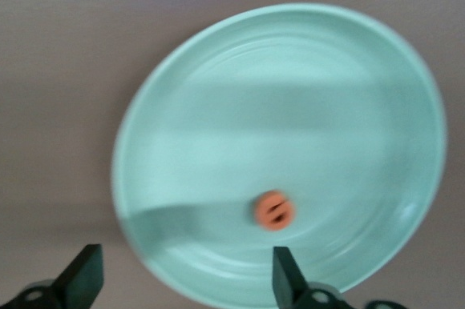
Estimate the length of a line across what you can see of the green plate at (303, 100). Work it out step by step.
True span ≈ 19.6 cm
Edge pixels: (115, 201), (441, 110)
Apparent span = √((441 - 115)² + (201 - 110)²) = 338 px
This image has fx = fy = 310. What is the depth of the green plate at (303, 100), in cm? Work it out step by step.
Depth = focal length · true span / apparent span = 310 · 19.6 / 338 = 18.0 cm
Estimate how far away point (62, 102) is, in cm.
18.5
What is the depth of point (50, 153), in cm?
19.4
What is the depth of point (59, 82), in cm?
18.1
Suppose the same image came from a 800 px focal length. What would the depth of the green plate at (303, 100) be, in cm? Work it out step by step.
Depth = focal length · true span / apparent span = 800 · 19.6 / 338 = 46.4 cm
